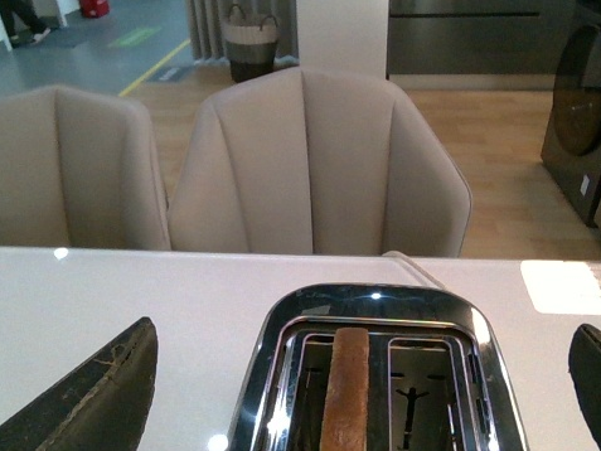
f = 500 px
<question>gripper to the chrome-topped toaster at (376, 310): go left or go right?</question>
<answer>Right</answer>
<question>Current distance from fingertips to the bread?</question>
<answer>Around 12.3cm</answer>
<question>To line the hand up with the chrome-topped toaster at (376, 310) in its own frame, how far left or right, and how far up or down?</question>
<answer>Right by 2.7cm / down by 14.0cm</answer>
